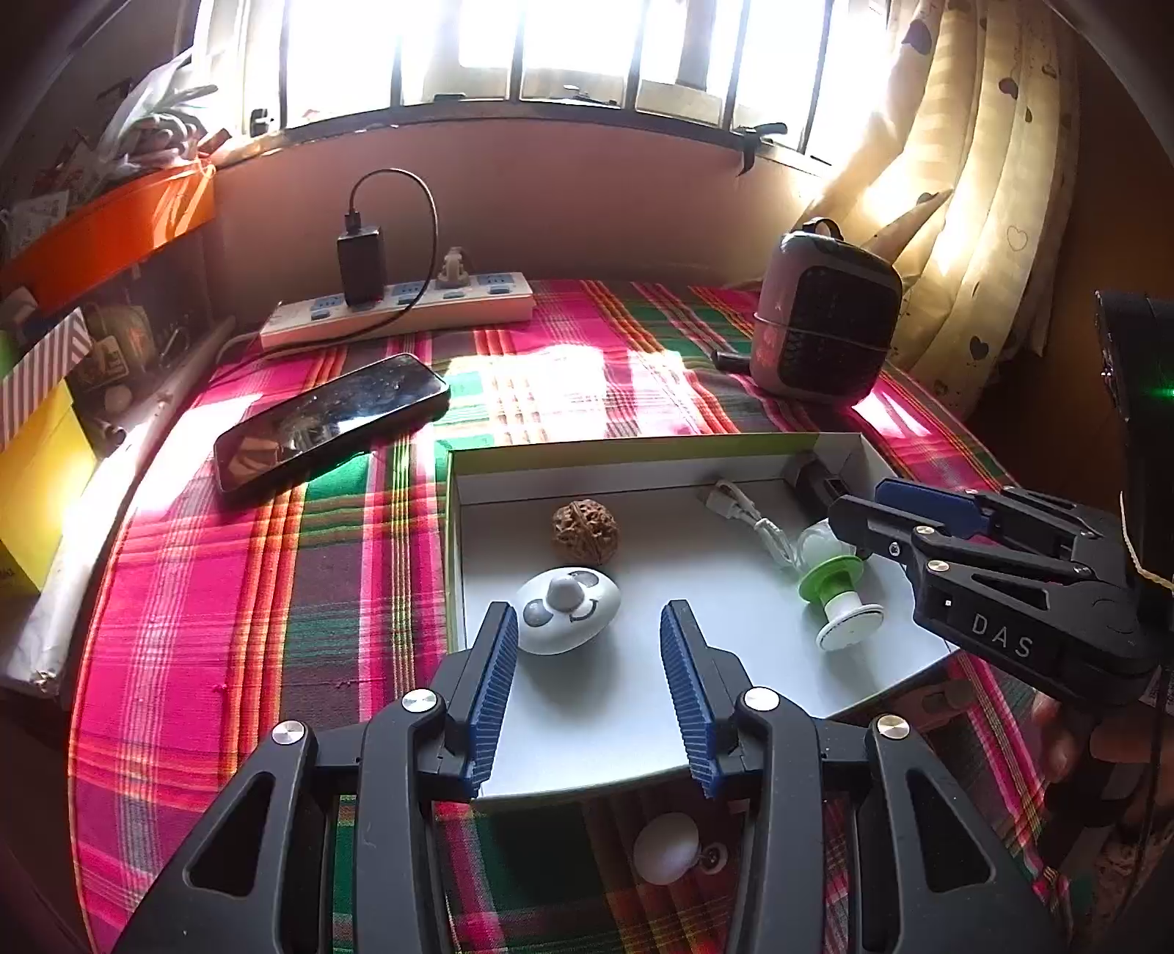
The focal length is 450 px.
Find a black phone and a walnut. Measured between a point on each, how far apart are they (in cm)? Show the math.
Black phone: at (312, 432), depth: about 23.5 cm
Walnut: at (585, 525), depth: about 18.6 cm
Difference in the image plane: about 17.2 cm
Depth difference = 23.5 - 18.6 = 4.9 cm
Total distance = sqrt(difference in the image plane^2 + depth difference^2) = sqrt(17.2^2 + 4.9^2) = 17.9 cm
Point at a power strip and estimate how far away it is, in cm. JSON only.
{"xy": [503, 296], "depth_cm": 36.2}
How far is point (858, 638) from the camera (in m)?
0.17
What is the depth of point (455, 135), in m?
0.37
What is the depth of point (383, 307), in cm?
34.0
